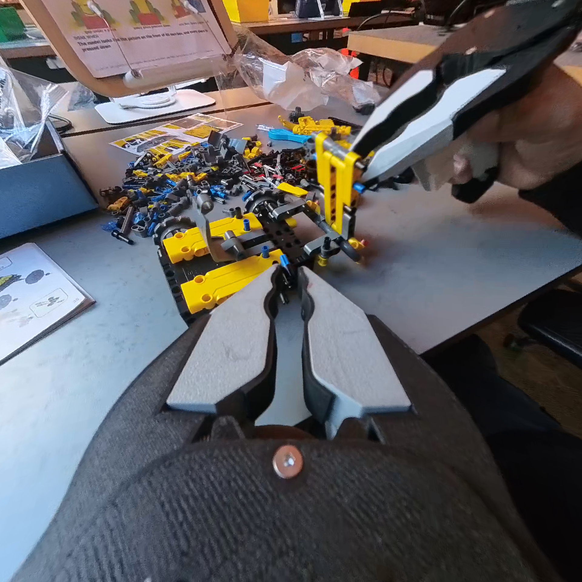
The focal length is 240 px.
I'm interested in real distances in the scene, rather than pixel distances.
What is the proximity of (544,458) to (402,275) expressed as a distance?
156 mm

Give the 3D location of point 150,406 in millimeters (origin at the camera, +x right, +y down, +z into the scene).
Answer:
(-37, 30, 64)

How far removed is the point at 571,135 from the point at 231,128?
44.6 cm

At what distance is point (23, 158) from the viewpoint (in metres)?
0.286

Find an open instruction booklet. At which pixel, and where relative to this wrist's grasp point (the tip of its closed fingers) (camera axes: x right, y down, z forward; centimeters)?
(28, 299), offset (-21.0, 2.2, 4.3)

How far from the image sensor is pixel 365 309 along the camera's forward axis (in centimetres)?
18.5

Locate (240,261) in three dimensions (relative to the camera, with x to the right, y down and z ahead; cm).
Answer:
(-3.4, -2.0, 16.6)

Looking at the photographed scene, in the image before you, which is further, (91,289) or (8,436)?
(91,289)

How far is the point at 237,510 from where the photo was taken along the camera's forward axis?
43 mm

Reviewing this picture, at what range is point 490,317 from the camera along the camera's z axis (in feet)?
0.598

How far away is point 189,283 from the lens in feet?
0.511

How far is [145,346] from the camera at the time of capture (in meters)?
0.169

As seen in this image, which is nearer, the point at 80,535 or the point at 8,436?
the point at 80,535

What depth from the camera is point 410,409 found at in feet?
0.208

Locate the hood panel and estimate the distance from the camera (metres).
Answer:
(335, 189), 0.171 metres

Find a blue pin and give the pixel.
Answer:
(284,261)

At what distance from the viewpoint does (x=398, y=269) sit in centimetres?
21.0

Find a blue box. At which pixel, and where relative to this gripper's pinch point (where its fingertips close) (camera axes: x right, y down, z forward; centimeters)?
[37, 189], offset (-23.6, -8.0, 7.6)

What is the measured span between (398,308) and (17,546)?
238 millimetres

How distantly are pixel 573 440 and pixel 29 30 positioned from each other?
2.431 meters

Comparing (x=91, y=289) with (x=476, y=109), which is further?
(x=91, y=289)
